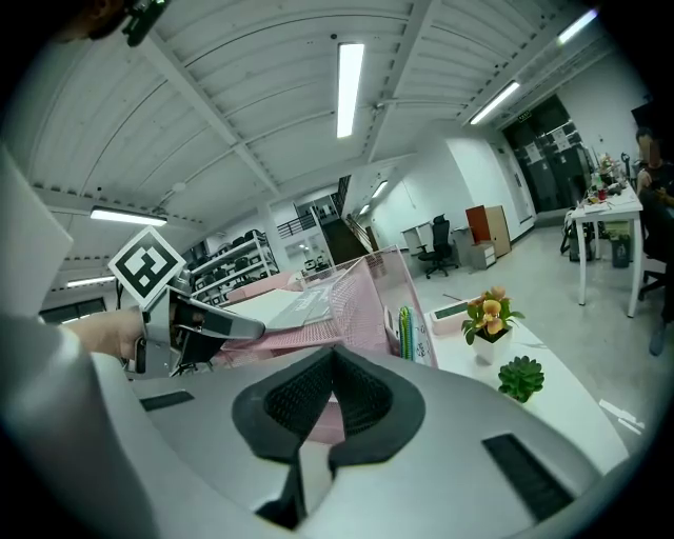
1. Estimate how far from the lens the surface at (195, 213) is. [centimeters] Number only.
249.1
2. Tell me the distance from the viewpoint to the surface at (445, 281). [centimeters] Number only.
237.8
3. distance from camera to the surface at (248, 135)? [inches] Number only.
59.8
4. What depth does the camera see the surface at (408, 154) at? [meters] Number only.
2.971
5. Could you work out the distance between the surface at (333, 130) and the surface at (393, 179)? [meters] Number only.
2.775
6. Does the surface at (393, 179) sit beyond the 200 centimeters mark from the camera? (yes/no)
Yes.
